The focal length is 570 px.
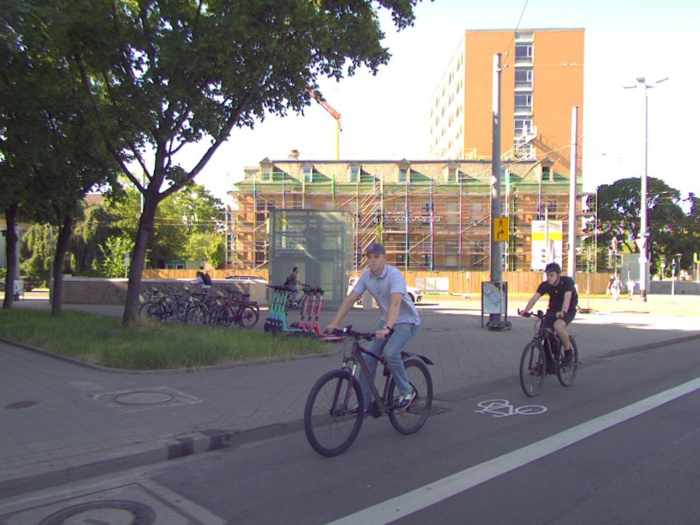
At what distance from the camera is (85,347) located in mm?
9711

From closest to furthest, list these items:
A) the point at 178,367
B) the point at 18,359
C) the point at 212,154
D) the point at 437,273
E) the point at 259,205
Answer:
the point at 178,367 < the point at 18,359 < the point at 212,154 < the point at 437,273 < the point at 259,205

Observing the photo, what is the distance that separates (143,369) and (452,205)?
56.2 metres

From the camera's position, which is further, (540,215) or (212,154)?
(540,215)

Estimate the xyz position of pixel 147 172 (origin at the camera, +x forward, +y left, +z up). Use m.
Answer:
(13.32, 4.85, 2.07)

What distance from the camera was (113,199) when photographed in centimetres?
1664

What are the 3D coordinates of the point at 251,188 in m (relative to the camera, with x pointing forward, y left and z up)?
(60.72, 10.59, 7.61)

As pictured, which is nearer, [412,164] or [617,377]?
[617,377]

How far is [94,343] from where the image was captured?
33.2ft

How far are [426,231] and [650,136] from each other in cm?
2453

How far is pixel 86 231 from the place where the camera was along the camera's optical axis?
55.3m

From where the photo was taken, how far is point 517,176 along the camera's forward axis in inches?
2463

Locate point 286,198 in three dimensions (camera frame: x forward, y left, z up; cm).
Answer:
(6084, 684, 658)

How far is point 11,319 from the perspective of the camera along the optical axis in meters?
15.1

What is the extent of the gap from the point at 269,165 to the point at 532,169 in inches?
1107

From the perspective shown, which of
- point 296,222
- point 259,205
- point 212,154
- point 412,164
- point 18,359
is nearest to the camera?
point 18,359

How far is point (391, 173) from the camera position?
2385 inches

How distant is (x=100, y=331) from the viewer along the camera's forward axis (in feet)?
39.6

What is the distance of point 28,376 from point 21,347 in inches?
170

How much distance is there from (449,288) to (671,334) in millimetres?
36283

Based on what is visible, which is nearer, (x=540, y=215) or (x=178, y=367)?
(x=178, y=367)

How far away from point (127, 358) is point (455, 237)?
2178 inches

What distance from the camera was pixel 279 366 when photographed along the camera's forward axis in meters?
8.93
